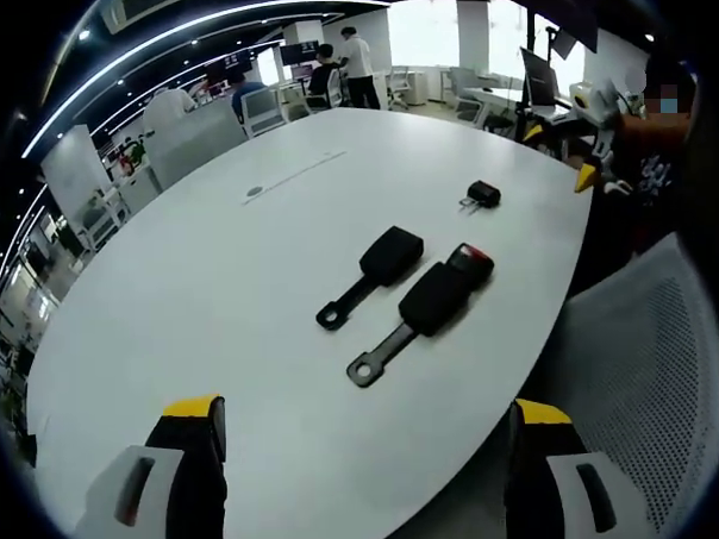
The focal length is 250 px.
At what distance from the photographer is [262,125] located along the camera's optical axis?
170.1 centimetres

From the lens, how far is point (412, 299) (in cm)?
25.1

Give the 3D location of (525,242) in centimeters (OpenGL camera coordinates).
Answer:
(25.3, 4.4, -32.5)

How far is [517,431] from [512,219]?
0.384 meters

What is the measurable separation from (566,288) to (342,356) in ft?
1.015

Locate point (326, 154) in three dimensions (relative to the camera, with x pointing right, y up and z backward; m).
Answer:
(-0.084, 0.294, -0.593)

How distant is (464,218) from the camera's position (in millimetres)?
370

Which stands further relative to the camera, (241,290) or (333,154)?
(333,154)

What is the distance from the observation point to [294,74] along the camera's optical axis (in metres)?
2.966

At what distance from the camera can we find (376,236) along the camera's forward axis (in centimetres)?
36.1

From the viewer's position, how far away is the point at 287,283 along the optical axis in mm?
323

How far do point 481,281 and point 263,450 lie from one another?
30.5 centimetres

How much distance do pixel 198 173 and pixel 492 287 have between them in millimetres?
911

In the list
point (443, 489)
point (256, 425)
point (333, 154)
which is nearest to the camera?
point (443, 489)

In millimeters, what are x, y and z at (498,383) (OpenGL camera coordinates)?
(138, -112, -205)

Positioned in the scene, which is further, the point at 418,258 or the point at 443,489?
the point at 418,258

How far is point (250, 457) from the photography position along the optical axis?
0.181 meters

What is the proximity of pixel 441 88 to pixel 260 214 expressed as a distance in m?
4.476

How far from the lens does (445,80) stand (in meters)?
3.197

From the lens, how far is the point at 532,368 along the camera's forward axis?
208 mm

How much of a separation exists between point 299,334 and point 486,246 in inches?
10.81

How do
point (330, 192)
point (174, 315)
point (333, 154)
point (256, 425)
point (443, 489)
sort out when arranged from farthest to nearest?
point (333, 154), point (330, 192), point (174, 315), point (256, 425), point (443, 489)
